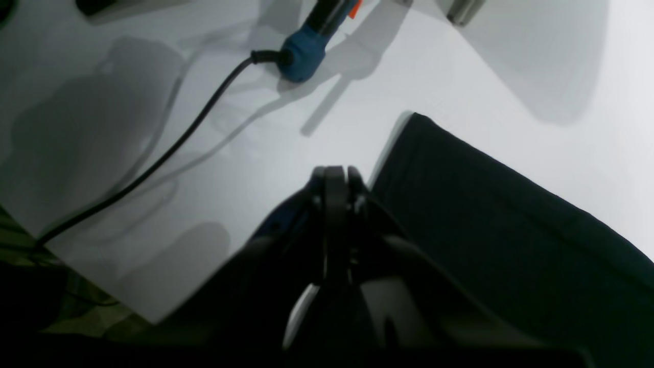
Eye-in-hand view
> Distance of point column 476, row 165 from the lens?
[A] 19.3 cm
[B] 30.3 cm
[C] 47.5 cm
[B]
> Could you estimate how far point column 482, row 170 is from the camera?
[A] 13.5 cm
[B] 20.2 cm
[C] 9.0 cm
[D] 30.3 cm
[D]
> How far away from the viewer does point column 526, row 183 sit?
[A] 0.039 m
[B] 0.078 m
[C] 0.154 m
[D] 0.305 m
[D]
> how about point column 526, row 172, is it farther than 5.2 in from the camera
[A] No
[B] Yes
[B]
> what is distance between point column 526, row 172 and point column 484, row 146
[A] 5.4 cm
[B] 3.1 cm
[A]
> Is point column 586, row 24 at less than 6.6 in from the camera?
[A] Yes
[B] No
[B]
